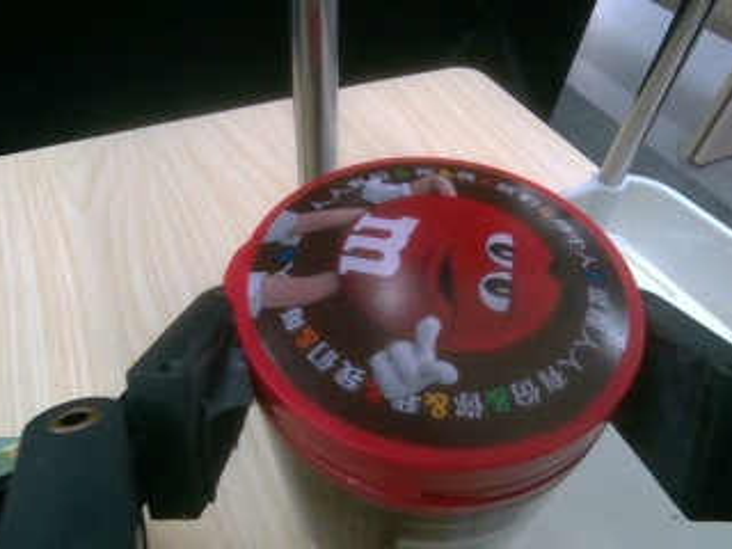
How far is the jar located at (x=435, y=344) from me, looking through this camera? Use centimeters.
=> Approximately 7.3 cm.
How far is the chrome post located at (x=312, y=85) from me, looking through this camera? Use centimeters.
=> Approximately 12.3 cm.
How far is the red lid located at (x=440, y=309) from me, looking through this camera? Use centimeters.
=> Approximately 7.7 cm.
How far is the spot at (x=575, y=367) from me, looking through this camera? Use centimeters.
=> Approximately 7.2 cm.
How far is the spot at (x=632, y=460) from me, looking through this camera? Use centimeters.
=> Approximately 19.4 cm.
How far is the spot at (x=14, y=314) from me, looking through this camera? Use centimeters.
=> Approximately 27.3 cm.
